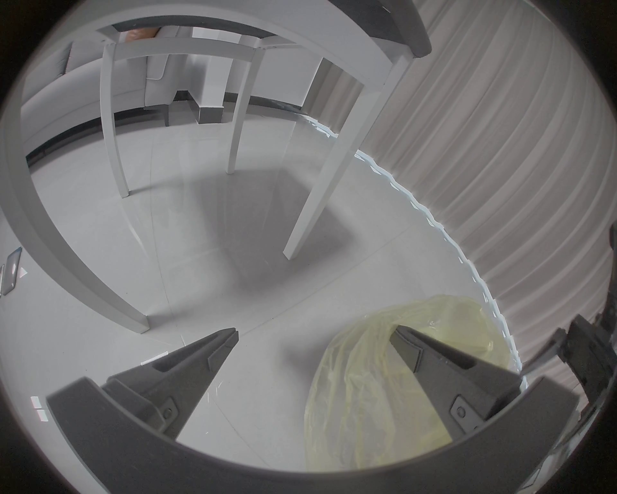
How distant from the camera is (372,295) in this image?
426mm

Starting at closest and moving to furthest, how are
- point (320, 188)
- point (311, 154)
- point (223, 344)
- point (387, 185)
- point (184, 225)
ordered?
point (223, 344)
point (320, 188)
point (184, 225)
point (311, 154)
point (387, 185)

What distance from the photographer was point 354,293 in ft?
1.334

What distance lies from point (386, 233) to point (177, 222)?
2.321 ft

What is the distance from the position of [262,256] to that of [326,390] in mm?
303

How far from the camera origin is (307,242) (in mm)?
448

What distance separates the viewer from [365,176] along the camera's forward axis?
1017 millimetres

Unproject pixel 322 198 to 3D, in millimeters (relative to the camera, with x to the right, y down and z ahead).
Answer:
(22, -81, 262)

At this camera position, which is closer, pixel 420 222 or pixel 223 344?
pixel 223 344

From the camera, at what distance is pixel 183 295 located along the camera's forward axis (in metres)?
0.252

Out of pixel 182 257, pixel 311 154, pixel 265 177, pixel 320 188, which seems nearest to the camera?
pixel 320 188

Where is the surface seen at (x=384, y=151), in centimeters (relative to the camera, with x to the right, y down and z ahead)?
(62.1, -80.0, 118.4)

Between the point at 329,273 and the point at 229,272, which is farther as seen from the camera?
the point at 329,273

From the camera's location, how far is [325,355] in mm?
289

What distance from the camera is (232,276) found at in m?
0.314

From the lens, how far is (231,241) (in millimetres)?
359

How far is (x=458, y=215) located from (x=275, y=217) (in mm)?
1286

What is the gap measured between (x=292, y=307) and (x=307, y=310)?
3.3cm

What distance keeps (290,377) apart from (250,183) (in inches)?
20.92

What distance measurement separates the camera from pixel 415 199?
1146 millimetres

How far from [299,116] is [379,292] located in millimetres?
1939

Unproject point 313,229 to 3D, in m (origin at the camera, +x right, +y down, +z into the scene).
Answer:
(0.013, -0.055, 0.491)

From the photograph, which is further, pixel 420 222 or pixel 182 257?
pixel 420 222
